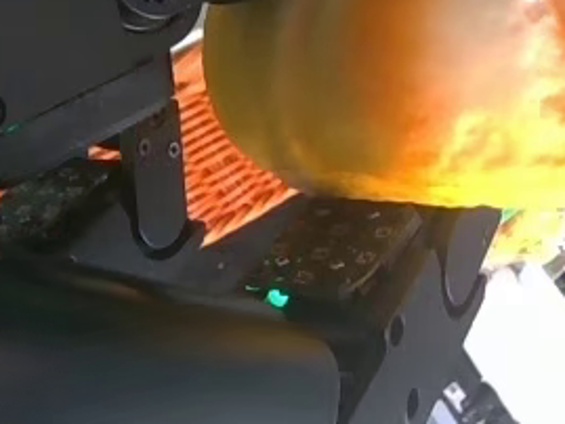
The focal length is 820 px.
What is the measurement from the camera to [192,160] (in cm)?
39.9

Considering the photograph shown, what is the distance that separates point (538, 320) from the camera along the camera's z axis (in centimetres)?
188.3

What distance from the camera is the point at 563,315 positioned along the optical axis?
1.888 metres

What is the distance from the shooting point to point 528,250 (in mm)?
1019

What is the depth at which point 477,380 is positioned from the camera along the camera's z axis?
854mm
